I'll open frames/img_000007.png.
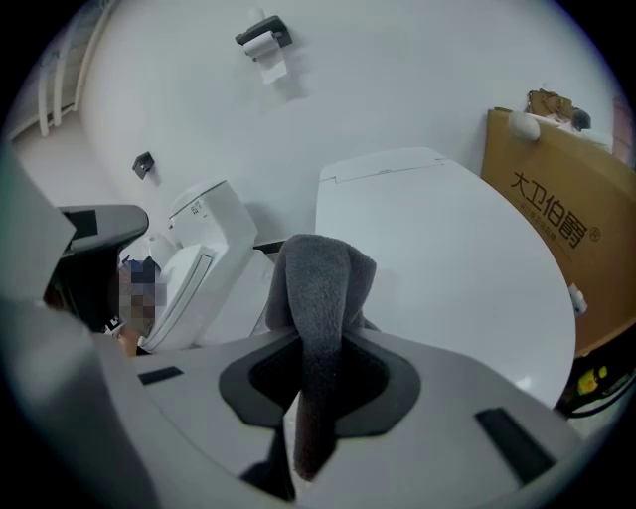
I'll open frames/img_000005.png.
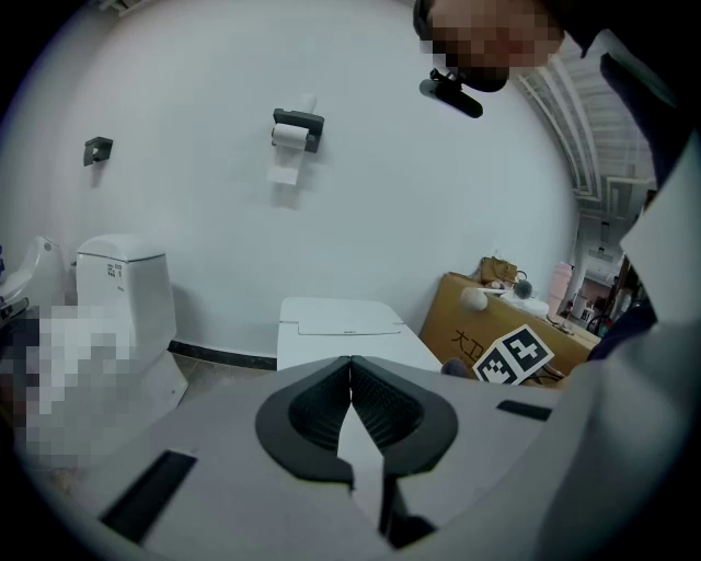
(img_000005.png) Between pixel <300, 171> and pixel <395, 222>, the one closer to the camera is pixel <300, 171>.
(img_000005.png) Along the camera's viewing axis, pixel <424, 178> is 0.629 metres out.
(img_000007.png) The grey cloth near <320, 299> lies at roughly 0.087 metres from the camera.
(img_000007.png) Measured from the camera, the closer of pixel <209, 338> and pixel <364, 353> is pixel <364, 353>.
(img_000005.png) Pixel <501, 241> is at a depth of 0.852 metres.
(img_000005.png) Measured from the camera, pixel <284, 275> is 0.642 metres away.
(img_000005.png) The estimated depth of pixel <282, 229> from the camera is 0.584 metres.
